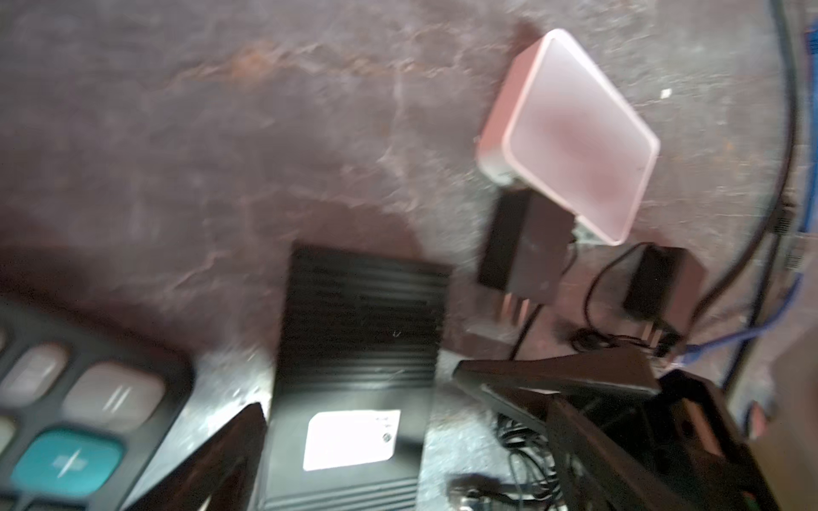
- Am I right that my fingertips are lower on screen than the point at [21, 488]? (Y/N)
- N.
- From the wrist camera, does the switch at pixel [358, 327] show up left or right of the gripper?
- Left.
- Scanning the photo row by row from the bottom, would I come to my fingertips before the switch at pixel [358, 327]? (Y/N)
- Y.
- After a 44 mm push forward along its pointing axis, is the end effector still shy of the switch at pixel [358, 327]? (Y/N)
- N
